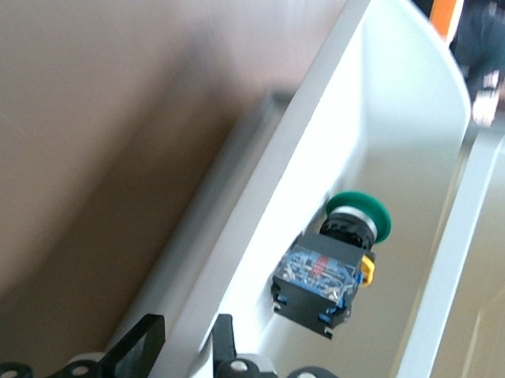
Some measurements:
fingertips to the button at (x=332, y=268), full move in tool frame pls
Give it in cm. Answer in a sentence.

It's 7.1cm to the right, 1.6cm up and 4.0cm forward.

How far does the hand have to reach forward to get level with the drawer at (x=406, y=177)? Give it in cm. Answer in a sentence.

The drawer at (x=406, y=177) is 9.6cm ahead.

how much sideways and how much vertical for the gripper to target the drawer at (x=406, y=177)
Give it in cm. Answer in a sentence.

Move 13.4cm to the right and 5.7cm up.

